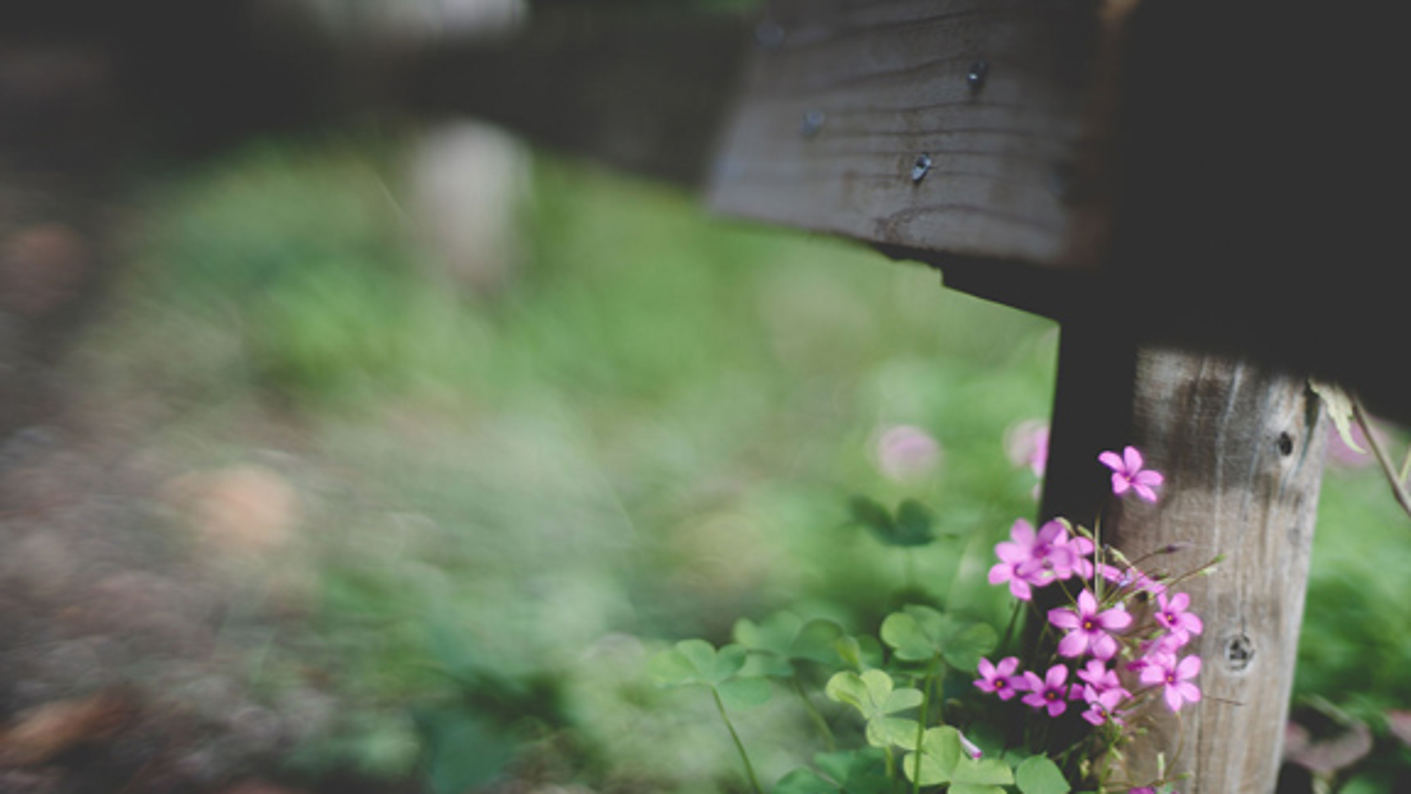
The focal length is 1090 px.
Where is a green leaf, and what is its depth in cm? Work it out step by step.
Pixel: (936, 638)
Opposite edges: (880, 628), (998, 645)
Span in pixels = √((998 - 880)² + (645 - 628)²) = 119 px
Physical span ≈ 4.5 cm
Distance = focal length × physical span / span in pixels = 1090 × 4.5 / 119 = 41.2 cm
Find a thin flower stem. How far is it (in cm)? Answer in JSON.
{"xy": [919, 751], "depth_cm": 36.7}
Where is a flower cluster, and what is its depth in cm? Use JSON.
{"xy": [1103, 633], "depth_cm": 36.0}
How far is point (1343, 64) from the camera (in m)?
0.312
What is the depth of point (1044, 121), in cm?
34.6
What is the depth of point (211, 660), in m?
0.594
